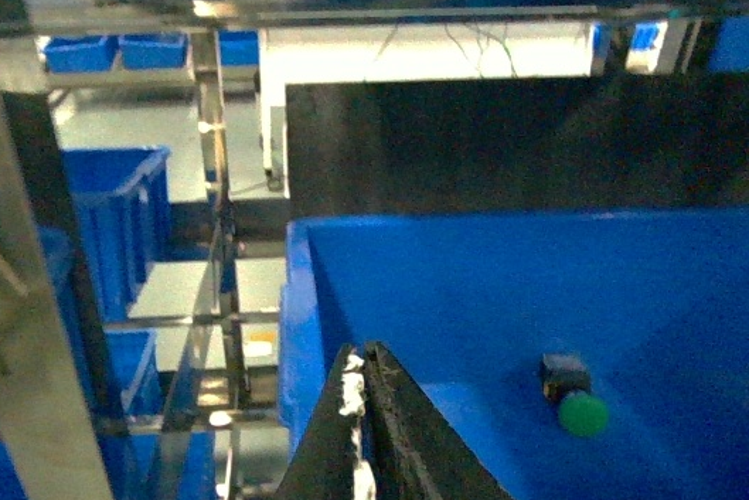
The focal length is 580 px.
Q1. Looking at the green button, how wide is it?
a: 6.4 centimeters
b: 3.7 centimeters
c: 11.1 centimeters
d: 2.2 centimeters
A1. b

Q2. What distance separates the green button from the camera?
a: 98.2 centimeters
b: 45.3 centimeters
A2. b

